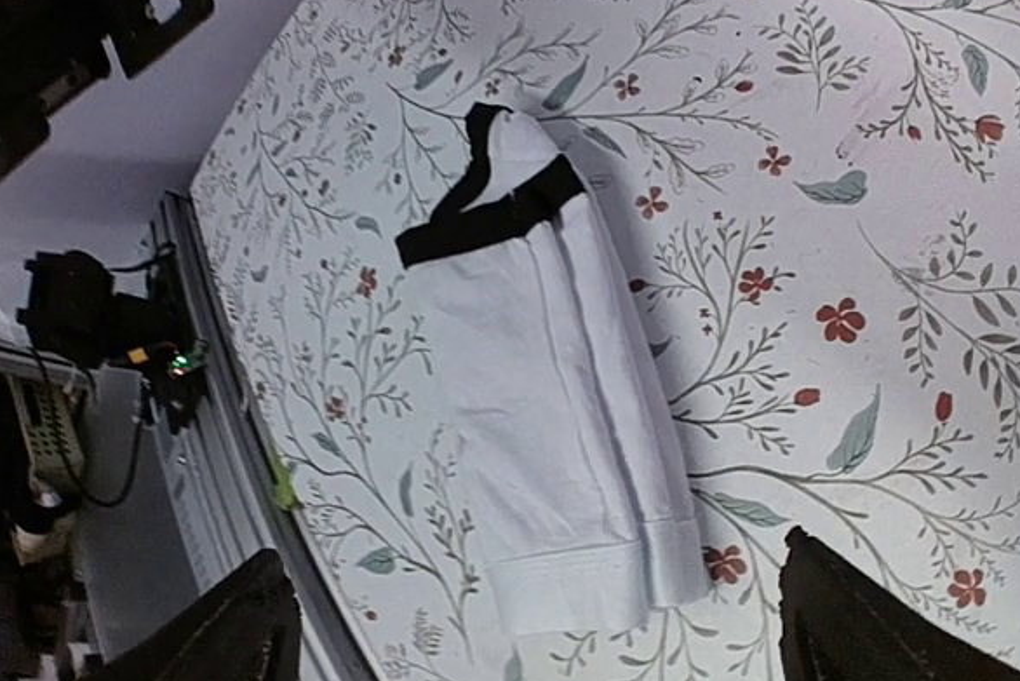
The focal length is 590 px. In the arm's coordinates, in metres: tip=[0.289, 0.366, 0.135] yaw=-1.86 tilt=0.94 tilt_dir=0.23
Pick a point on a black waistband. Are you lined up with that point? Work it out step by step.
Black waistband: at (460, 232)
Spot straight below the gripper: (740, 518)
Error right in the image ≈ -0.099 m
Error up in the image ≈ 0.123 m
Image right, in the arm's axes = (cos(yaw), sin(yaw)) = (cos(-1.86), sin(-1.86)) = (-0.285, -0.958)
Image up, in the arm's axes = (-sin(yaw), cos(yaw)) = (0.958, -0.285)
Move = error right × image right + error up × image up = -0.099 × (-0.285, -0.958) + 0.123 × (0.958, -0.285) = (0.146, 0.060) m
Target = tip + move = (0.289, 0.366) + (0.146, 0.060) = (0.435, 0.426) m
Distance to move = √(0.146² + 0.060²) = 0.158 m
Lined up (within 0.02 m)? 0.158 ≥ 0.02, so no
